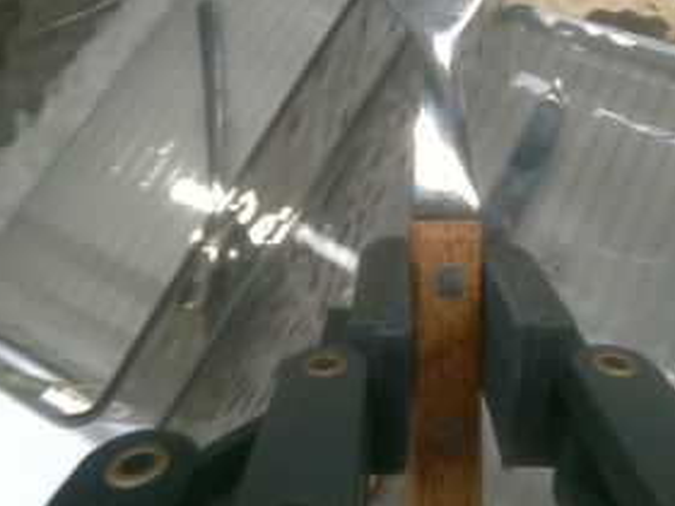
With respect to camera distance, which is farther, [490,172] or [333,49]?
[490,172]

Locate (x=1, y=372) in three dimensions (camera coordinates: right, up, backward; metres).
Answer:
(-0.099, -0.035, -0.168)

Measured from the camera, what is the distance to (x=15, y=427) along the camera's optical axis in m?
0.242

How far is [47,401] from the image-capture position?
160mm

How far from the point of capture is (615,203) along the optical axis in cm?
21.6

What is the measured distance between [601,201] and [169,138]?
21.2cm

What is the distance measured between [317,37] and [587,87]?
5.59 inches

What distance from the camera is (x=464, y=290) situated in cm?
7.7

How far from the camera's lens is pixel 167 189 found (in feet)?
0.874

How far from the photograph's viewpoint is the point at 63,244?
267 millimetres

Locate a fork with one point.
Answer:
[439,109]

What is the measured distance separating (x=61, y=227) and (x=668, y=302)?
27.9cm

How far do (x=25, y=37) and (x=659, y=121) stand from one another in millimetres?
303

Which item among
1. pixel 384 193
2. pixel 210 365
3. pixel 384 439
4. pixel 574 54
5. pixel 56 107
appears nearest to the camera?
pixel 384 439

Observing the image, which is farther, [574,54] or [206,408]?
[574,54]

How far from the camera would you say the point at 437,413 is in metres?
0.081

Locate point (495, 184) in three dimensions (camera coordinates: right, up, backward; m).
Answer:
(0.072, 0.031, -0.230)

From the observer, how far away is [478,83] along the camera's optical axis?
0.251 m
